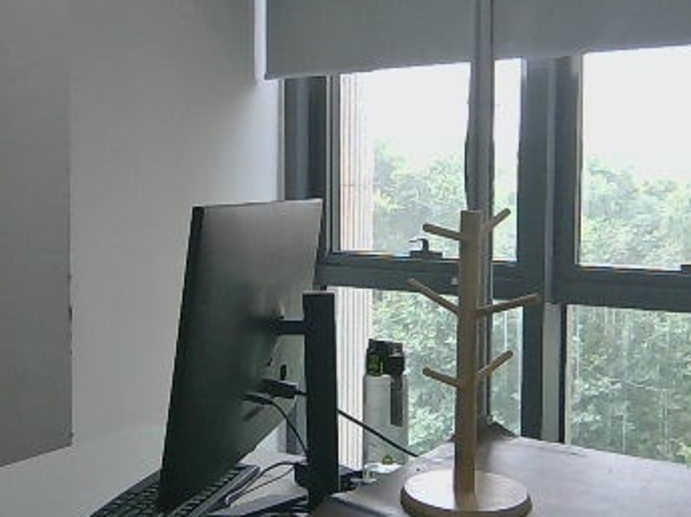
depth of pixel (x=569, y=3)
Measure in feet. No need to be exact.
8 feet.
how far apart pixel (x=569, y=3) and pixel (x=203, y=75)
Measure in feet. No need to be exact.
3 feet.
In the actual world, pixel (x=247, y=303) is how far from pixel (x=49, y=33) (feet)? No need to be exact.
5 feet.
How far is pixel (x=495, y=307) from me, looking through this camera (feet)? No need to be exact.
4 feet.
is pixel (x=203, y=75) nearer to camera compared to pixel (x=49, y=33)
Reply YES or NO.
NO.
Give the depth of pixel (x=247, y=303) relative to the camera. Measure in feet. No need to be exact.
4 feet.
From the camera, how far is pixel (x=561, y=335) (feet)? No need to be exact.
9 feet.
